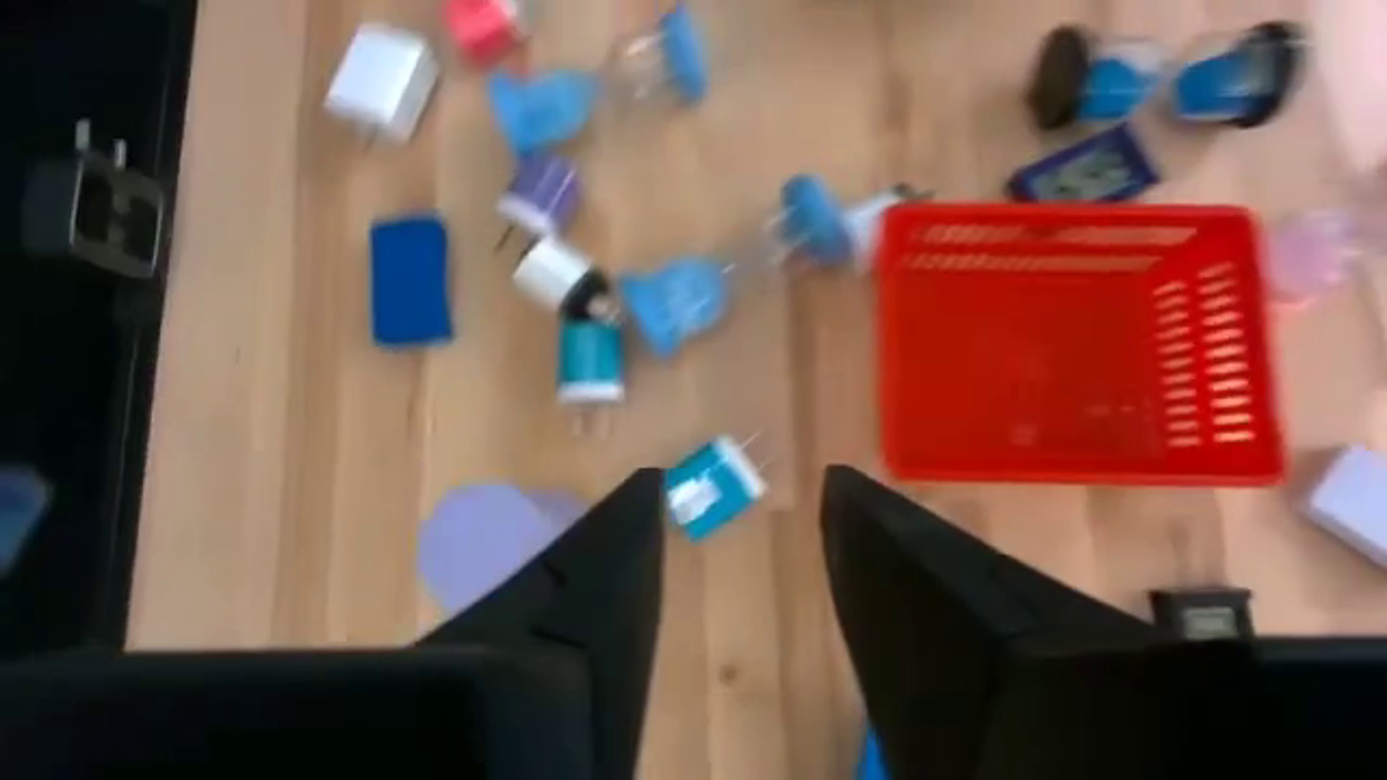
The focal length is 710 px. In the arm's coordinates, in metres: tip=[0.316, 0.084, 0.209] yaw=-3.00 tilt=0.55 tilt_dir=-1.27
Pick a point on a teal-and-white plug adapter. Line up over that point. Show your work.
Teal-and-white plug adapter: pixel (711, 486)
Where the gripper would land: (760, 511)
Error right in the picture ≈ -0.021 m
Error up in the picture ≈ 0.010 m
Picture right, in the arm's axes = (cos(yaw), sin(yaw)) = (cos(-3.00), sin(-3.00)) = (-0.990, -0.141)
Picture up, in the arm's axes = (-sin(yaw), cos(yaw)) = (0.141, -0.990)
Move = error right × picture right + error up × picture up = -0.021 × (-0.990, -0.141) + 0.010 × (0.141, -0.990) = (0.022, -0.007) m
Target = tip + move = (0.316, 0.084) + (0.022, -0.007) = (0.338, 0.077) m
Length of the move = √(0.022² + (-0.007)²) = 0.023 m
Lined up to begin with (within 0.02 m)? 0.023 ≥ 0.02, so no
